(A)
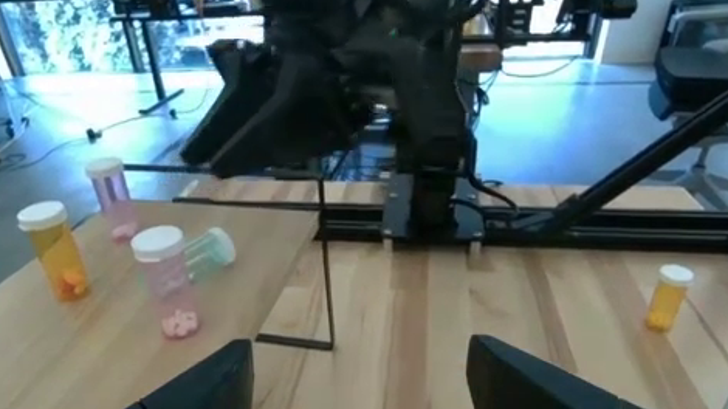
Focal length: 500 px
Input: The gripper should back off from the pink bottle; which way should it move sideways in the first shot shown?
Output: right
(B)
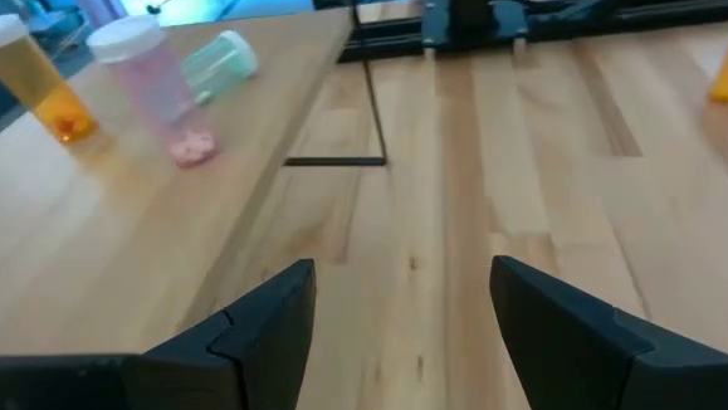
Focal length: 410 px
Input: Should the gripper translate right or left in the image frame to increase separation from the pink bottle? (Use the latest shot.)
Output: right
